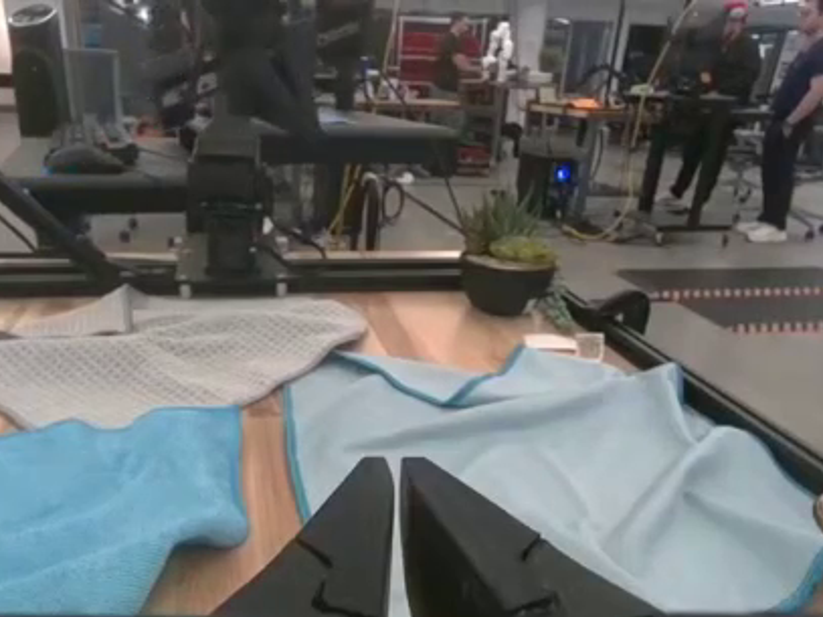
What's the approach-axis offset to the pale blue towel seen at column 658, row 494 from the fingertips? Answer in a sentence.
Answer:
Moving straight along its axis, the tool tip reaches the level of the pale blue towel seen at column 658, row 494 after 0.262 meters.
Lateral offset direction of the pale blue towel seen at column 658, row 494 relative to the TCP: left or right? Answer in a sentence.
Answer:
In the photo, the pale blue towel seen at column 658, row 494 is found to the right of the gripper.
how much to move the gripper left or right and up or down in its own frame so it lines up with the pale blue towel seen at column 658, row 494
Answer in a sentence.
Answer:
Aligning the claw with the pale blue towel seen at column 658, row 494 in the end effector's frame takes 0.195 meters right and 0.163 meters down.
